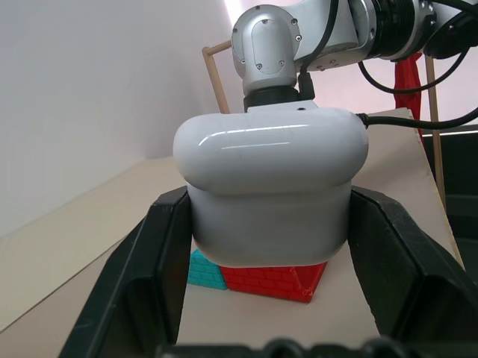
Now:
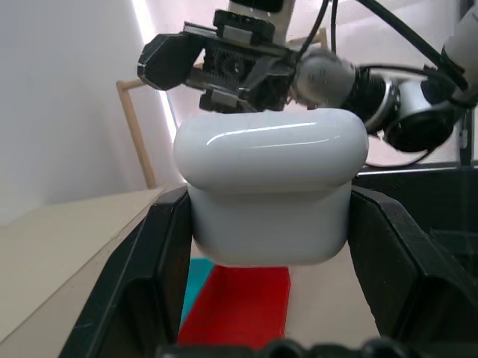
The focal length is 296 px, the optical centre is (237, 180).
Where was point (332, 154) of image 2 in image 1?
moved
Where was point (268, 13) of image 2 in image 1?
out of view
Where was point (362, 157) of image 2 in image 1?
on the gripper
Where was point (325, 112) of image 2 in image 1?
on the gripper
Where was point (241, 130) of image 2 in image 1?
moved
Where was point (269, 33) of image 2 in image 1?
out of view
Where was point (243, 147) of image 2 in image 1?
moved
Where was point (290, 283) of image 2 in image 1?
hidden
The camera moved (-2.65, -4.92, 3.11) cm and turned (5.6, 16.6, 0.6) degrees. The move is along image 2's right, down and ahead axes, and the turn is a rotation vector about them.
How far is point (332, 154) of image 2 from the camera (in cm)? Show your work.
Match in image 1: it moved, so can't triangulate
Depth by eye: about 7.3 cm
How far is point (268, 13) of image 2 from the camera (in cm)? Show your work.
Match in image 1: out of view, so can't triangulate
Depth by eye: about 19.0 cm
